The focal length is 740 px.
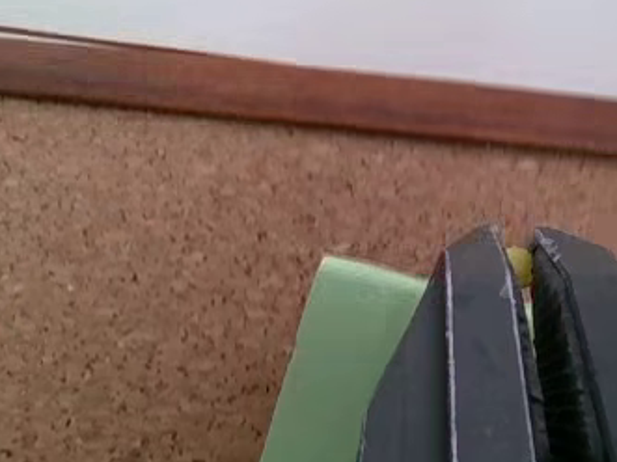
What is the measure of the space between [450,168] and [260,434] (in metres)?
0.065

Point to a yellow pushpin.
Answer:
[517, 265]

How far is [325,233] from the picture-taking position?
137 millimetres

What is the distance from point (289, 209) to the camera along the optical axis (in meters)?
0.141

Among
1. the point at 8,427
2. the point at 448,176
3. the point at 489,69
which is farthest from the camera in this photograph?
the point at 489,69

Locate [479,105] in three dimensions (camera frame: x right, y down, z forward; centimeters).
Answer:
(3.7, -2.7, 15.4)

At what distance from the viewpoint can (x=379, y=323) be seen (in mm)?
122

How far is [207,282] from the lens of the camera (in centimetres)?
13.2

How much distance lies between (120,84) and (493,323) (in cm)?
11.9

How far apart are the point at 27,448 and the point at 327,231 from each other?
0.195 ft

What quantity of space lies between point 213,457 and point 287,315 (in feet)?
0.087

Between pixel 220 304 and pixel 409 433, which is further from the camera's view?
pixel 220 304

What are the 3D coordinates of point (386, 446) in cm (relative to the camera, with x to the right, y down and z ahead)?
(0.7, 1.8, 6.2)

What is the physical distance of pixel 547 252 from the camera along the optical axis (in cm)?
8.3

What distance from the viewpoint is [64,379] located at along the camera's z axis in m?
0.121

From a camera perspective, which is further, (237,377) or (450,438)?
(237,377)

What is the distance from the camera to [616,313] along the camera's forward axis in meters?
0.070

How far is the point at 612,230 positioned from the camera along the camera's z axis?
0.132m
